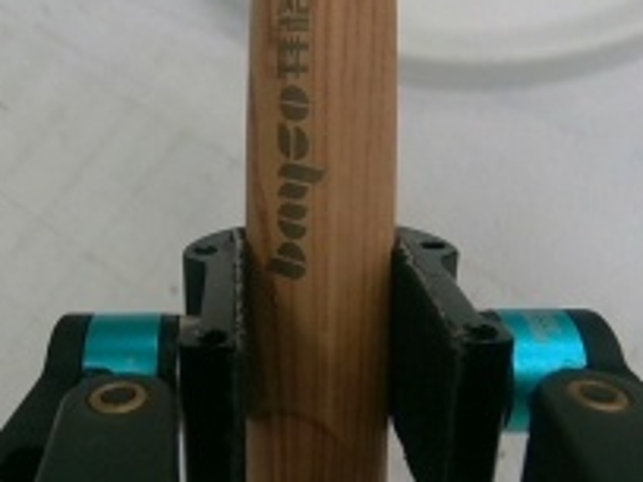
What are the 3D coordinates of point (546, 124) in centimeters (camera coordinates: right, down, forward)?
(6.4, -3.3, 20.6)

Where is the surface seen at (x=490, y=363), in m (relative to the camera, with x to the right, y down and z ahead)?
(0.017, 0.013, 0.074)

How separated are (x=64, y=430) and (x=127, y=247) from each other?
0.439 feet

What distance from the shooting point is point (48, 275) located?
0.607 ft

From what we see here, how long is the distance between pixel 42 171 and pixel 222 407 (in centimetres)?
15.1

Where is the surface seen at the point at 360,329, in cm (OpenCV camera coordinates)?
(0.5, 1.2, 9.4)

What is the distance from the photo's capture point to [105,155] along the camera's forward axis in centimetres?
20.0

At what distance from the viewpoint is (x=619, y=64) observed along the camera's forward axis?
0.698 feet

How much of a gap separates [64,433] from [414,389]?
0.046 meters

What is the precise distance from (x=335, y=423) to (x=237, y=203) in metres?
0.109

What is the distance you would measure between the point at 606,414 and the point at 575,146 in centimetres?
14.9

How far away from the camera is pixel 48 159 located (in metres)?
0.201

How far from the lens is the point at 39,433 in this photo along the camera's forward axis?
0.066m

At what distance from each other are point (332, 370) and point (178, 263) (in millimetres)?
102

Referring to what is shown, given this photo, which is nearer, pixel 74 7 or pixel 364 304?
pixel 364 304

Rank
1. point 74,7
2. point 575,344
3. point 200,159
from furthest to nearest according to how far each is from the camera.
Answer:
point 74,7 > point 200,159 > point 575,344

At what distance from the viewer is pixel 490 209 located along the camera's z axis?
0.640 feet

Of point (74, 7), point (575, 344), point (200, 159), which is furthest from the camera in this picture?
point (74, 7)

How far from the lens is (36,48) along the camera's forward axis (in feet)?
0.714

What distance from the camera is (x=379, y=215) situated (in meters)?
0.092

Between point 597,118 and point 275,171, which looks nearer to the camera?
point 275,171

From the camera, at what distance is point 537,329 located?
8.3cm
